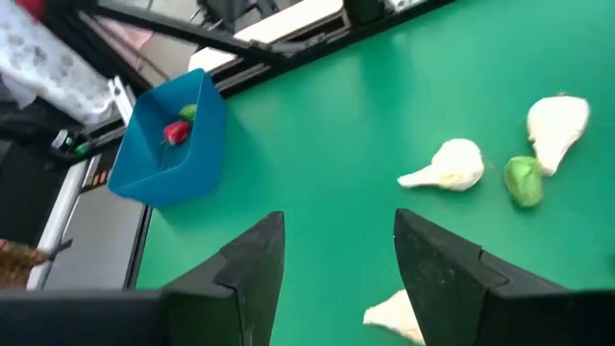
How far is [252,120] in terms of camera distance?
446 millimetres

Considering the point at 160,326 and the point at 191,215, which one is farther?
the point at 191,215

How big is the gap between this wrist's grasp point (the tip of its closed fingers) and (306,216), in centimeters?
21.9

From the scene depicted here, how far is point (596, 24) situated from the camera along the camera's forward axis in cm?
31.3

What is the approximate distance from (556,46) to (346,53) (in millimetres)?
241

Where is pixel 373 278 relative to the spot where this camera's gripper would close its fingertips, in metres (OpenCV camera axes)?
(0.046, 0.073, 0.157)

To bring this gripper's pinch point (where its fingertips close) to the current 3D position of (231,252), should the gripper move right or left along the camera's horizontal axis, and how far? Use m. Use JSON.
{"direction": "left", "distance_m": 0.029}

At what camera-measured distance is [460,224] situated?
0.856ft

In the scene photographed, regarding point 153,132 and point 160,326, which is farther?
point 153,132

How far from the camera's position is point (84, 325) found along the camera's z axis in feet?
0.117

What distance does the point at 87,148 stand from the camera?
1.839 feet

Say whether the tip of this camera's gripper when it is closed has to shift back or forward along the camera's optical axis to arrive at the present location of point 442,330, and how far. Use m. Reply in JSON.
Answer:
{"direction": "back", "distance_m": 0.035}

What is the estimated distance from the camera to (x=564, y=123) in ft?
0.803

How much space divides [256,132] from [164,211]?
164 millimetres

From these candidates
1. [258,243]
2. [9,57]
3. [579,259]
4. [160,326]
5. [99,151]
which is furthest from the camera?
[9,57]

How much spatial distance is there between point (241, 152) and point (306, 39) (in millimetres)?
209

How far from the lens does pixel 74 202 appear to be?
1.714 feet

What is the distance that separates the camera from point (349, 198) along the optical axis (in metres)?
0.317

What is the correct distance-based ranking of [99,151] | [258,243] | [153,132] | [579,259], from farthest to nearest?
1. [99,151]
2. [153,132]
3. [579,259]
4. [258,243]

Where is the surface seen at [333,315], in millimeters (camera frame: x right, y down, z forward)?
(22, 122, 263)

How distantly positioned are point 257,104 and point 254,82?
0.141ft

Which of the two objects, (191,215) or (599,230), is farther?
(191,215)

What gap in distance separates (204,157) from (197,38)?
0.542ft

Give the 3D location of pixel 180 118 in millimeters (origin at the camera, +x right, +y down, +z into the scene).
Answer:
(-206, -86, 501)

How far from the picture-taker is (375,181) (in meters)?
0.315

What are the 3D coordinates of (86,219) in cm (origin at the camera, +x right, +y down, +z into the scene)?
(-34.5, 7.4, 47.8)

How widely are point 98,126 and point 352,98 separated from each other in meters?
0.491
